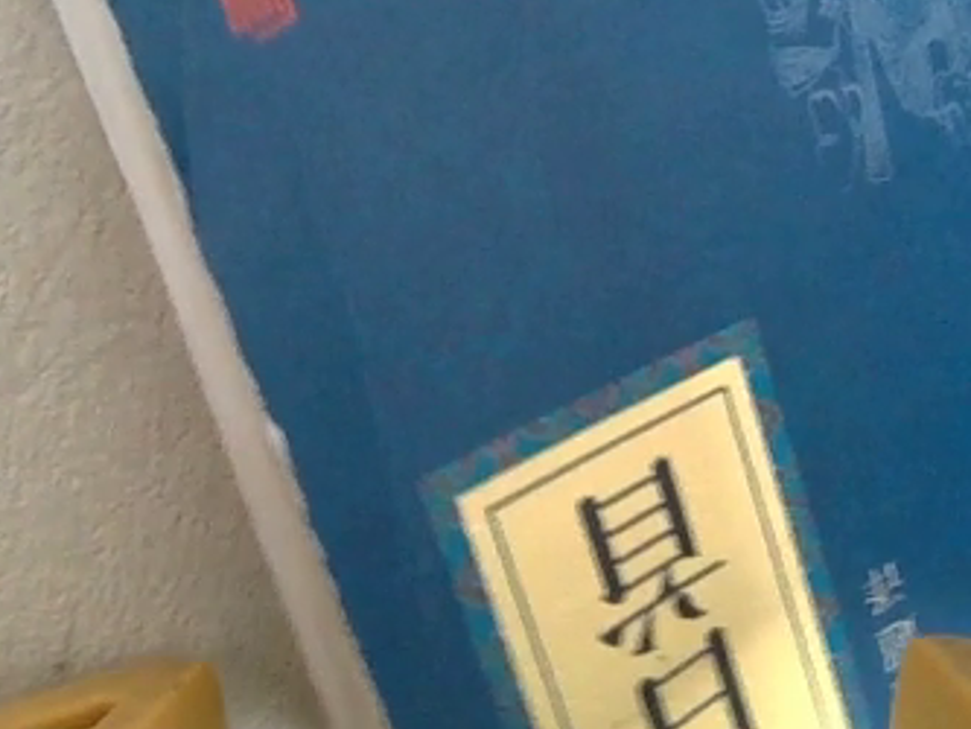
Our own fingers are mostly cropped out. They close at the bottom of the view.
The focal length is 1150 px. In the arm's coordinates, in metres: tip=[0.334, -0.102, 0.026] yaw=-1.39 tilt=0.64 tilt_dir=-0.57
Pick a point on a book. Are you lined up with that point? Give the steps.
Book: pixel (710, 173)
Where the gripper would land if lowered straight down: (542, 696)
Gap right in the image ≈ 0.016 m
Gap up in the image ≈ 0.045 m
Image right, in the arm's axes = (cos(yaw), sin(yaw)) = (cos(-1.39), sin(-1.39)) = (0.180, -0.984)
Image up, in the arm's axes = (-sin(yaw), cos(yaw)) = (0.984, 0.180)
Move = gap right · image right + gap up · image up = 0.016 · (0.180, -0.984) + 0.045 · (0.984, 0.180) = (0.047, -0.008) m
Target = tip + move = (0.334, -0.102) + (0.047, -0.008) = (0.381, -0.110) m
Distance to move = √(0.047² + (-0.008)²) = 0.048 m
Lined up (within 0.02 m)? 0.048 ≥ 0.02, so no
